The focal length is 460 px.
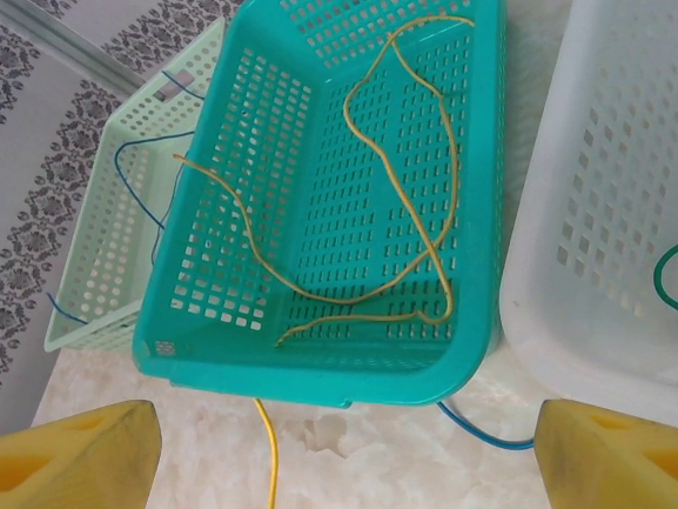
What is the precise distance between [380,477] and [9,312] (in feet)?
2.084

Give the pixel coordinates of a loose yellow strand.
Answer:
(274, 456)

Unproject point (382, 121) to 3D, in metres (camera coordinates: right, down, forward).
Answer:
(0.038, -0.116, 0.401)

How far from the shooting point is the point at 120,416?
0.083 m

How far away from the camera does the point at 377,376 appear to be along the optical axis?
0.637 ft

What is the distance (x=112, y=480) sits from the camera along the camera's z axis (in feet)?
0.258

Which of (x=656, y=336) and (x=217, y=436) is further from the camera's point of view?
(x=217, y=436)

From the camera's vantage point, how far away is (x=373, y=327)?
1.086 ft

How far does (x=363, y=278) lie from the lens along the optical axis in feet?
1.163

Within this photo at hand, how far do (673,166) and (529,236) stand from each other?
0.120 metres

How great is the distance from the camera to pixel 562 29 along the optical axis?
0.323m

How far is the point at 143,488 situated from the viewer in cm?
8.9

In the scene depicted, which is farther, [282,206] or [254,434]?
[282,206]

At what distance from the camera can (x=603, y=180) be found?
0.634 ft

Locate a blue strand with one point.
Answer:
[487, 437]

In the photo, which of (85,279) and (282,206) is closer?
(282,206)

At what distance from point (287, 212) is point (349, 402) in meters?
0.251

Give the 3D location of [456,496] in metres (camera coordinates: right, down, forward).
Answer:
(0.066, 0.135, 0.257)

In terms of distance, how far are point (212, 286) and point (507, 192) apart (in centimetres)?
22.9
